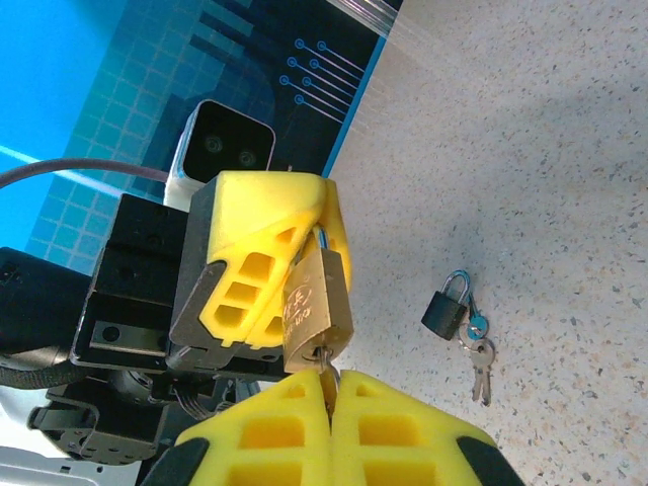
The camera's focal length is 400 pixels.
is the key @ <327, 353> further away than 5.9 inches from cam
No.
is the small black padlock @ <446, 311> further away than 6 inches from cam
Yes.
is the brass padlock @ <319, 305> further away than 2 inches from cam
Yes.
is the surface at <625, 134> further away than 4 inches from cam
Yes.
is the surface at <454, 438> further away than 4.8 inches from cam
No.
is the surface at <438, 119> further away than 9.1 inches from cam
Yes.
